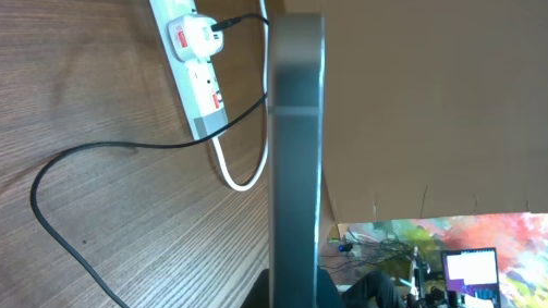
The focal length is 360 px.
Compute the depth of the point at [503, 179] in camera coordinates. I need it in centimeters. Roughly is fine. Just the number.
72
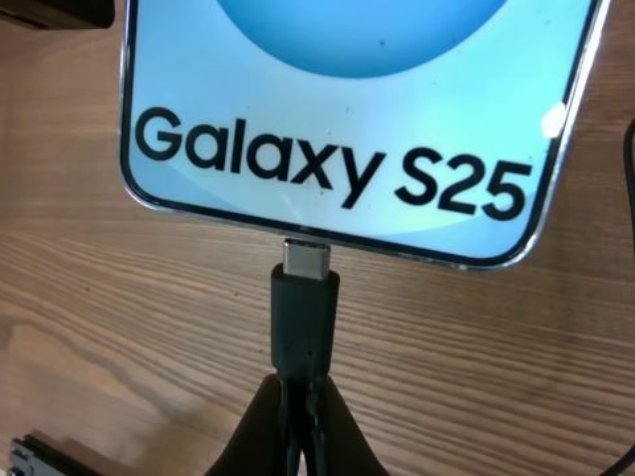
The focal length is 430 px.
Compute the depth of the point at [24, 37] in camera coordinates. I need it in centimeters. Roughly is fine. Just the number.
56
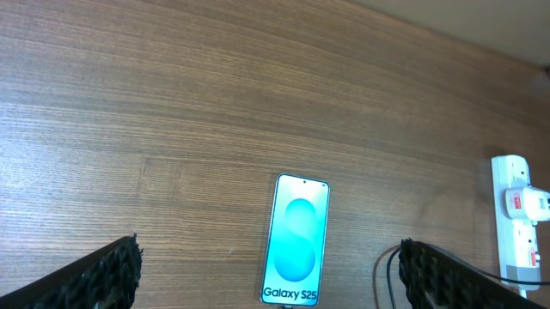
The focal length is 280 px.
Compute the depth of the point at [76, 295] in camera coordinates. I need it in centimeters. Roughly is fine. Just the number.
7
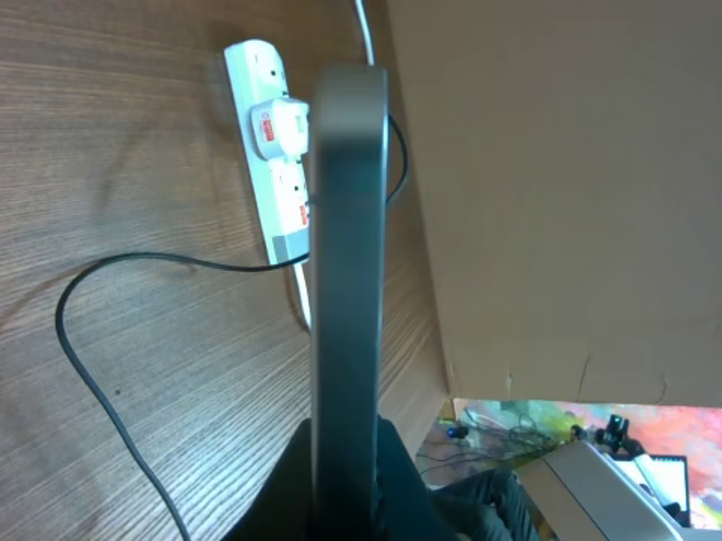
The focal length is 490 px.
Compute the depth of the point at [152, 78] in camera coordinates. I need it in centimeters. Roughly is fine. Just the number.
36
